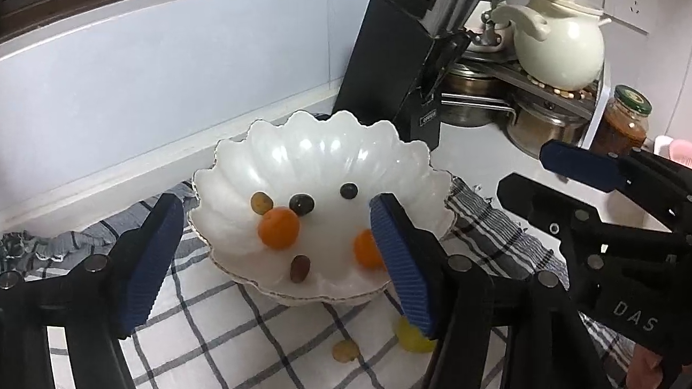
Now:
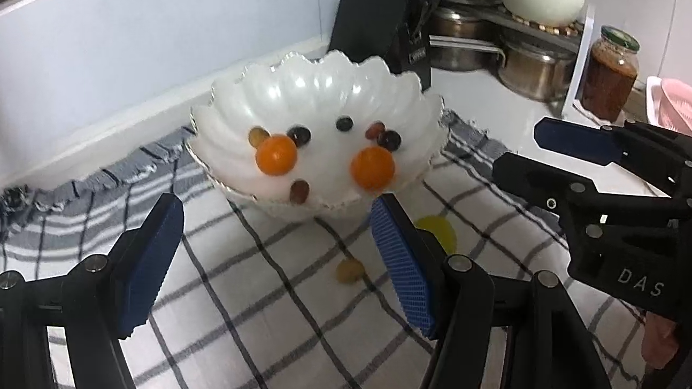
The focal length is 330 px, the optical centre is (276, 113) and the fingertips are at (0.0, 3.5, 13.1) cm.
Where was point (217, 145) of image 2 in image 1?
[218, 211]
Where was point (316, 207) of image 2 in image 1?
[316, 286]
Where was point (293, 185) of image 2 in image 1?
[294, 260]
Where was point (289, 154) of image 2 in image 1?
[291, 228]
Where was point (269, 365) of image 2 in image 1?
out of view
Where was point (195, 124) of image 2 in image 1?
[196, 187]
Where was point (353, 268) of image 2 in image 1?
[349, 350]
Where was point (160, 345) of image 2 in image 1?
out of view
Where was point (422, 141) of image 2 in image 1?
[425, 217]
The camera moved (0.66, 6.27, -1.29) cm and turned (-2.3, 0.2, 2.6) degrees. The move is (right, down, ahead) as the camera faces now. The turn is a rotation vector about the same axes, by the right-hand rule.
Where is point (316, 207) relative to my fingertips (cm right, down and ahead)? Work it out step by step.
Match in image 1: (316, 286)
Lens distortion: too large to triangulate
Depth by eye ≈ 24.9 cm
Right of the camera ≈ 3.1 cm
Down from the camera ≈ 7.3 cm
Offset = (right, down, depth) - fingertips = (3.1, 7.3, 24.9) - (0.0, 3.5, 13.1) = (3.1, 3.8, 11.8) cm
Between the fingers? no
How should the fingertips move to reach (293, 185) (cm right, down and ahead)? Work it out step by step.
Match in image 1: (294, 260)
Lens distortion: too large to triangulate
Depth by eye ≈ 32.6 cm
Right of the camera = (x - centre x) · depth / focal length = (293 - 276) · 32.6 / 330 = 1.7 cm
Down from the camera = (y - centre y) · depth / focal length = (185 - 113) · 32.6 / 330 = 7.1 cm
Offset = (right, down, depth) - fingertips = (1.7, 7.1, 32.6) - (0.0, 3.5, 13.1) = (1.7, 3.6, 19.5) cm
Between the fingers? no
